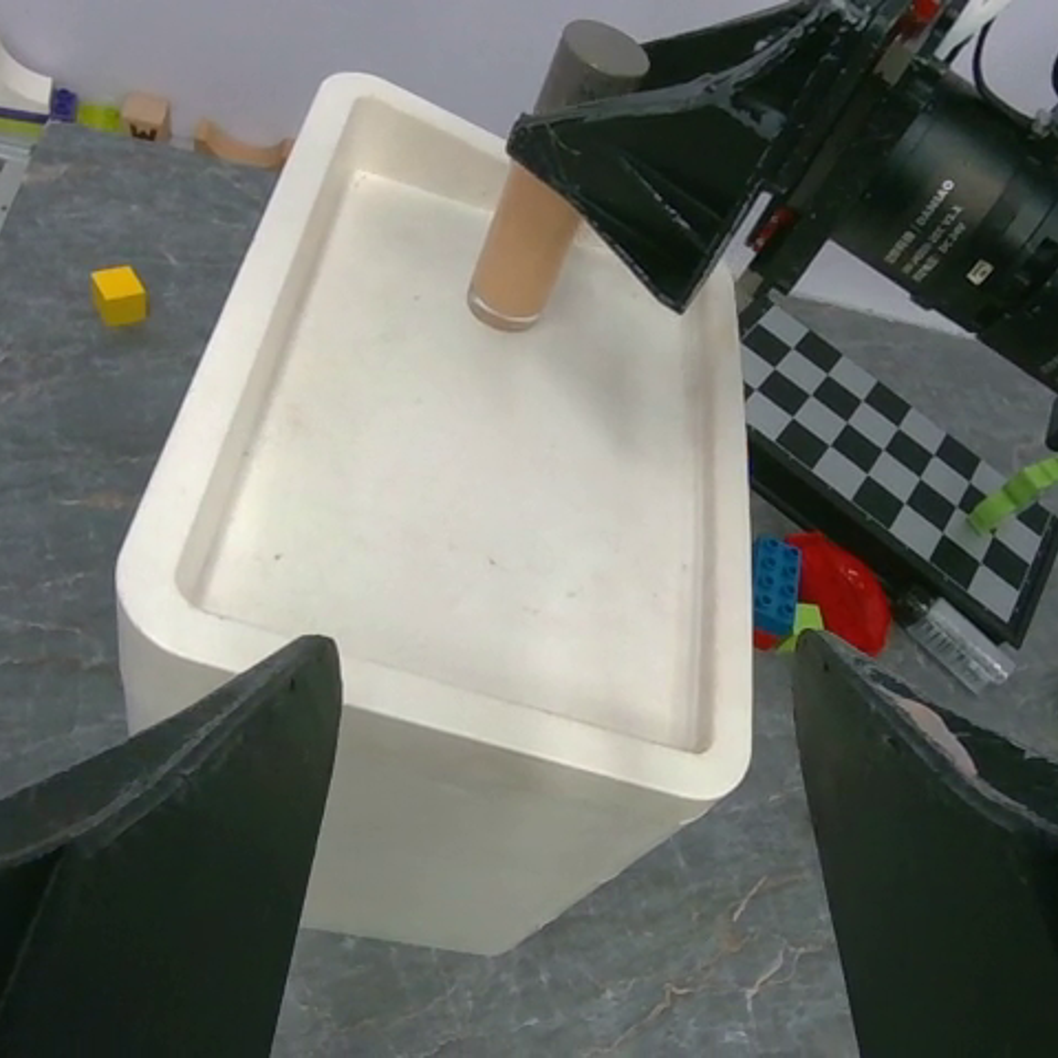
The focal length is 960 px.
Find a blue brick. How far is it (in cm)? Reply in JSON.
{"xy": [776, 556], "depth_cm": 64.7}
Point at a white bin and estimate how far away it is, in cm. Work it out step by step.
Position in the image: (446, 490)
Opposite edges: (176, 429), (750, 679)
Size in the image = √((750 - 176)² + (679 - 429)²) = 626 px
Actual size ≈ 19.6 cm
Depth = focal length × actual size / size in the image = 960 × 19.6 / 626 = 30.1 cm
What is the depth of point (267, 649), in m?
0.25
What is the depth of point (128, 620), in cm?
23.8
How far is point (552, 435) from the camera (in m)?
0.36
